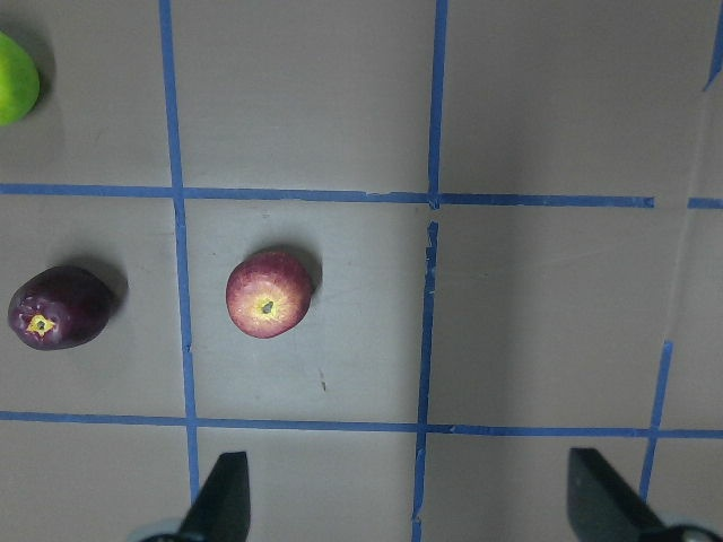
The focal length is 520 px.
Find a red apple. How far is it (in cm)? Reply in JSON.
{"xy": [268, 308], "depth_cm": 45.3}
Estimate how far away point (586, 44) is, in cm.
45.5
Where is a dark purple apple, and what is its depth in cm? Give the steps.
Pixel: (59, 308)
Opposite edges: (27, 343), (94, 276)
Apparent size = sqrt((94 - 27)^2 + (343 - 276)^2) = 95 px
Physical size: about 8.0 cm
Distance = focal length * physical size / apparent size = 520 * 8.0 / 95 = 43.8 cm
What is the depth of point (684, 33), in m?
0.45
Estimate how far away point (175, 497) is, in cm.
56.9
